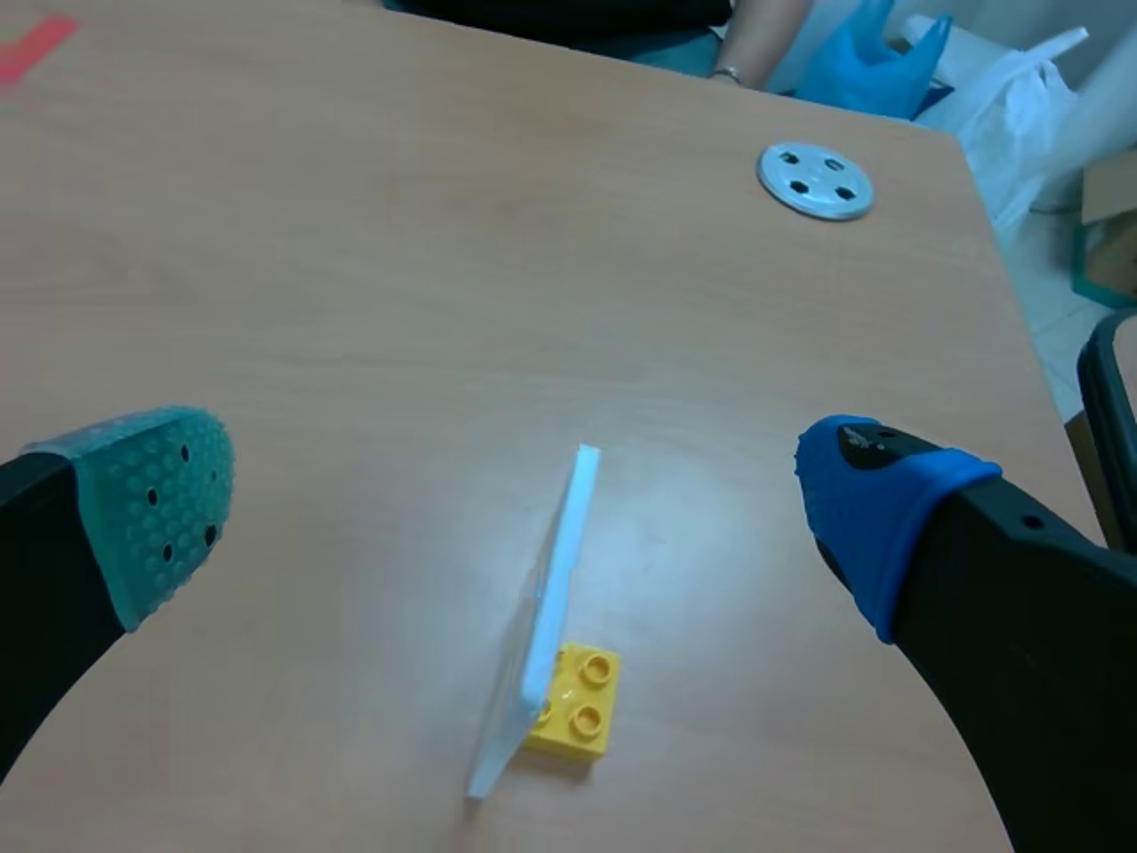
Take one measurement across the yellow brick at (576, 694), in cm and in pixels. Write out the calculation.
Real size: about 3.7 cm
Edges: (562, 756), (588, 647)
Size in pixels = sqrt((588 - 562)^2 + (756 - 647)^2) = 112 px
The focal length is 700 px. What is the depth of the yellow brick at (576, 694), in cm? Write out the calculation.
Distance from the camera = focal length * real size / size in pixels = 700 * 3.7 / 112 = 23.1 cm
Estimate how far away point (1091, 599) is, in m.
0.064
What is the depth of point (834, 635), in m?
0.287
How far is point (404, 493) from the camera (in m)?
0.288
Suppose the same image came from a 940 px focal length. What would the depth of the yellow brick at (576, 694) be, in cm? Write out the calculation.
Distance from the camera = focal length * real size / size in pixels = 940 * 3.7 / 112 = 31.1 cm
